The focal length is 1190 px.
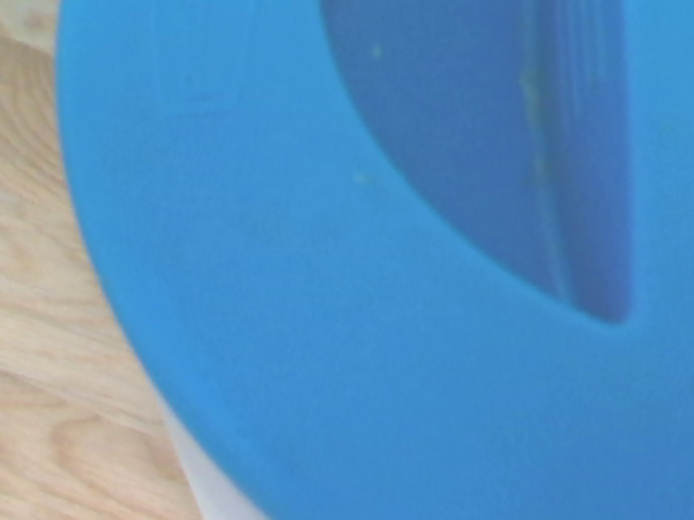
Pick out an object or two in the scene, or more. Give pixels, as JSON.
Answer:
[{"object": "blue lid", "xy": [519, 205]}]

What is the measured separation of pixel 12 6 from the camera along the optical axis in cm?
39.0

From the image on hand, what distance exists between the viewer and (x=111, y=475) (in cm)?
33.1

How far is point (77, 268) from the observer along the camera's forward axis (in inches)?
13.96

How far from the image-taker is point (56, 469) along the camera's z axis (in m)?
0.331

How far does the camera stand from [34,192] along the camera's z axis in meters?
0.364

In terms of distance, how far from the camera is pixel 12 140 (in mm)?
370

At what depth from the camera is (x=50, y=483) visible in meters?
0.329
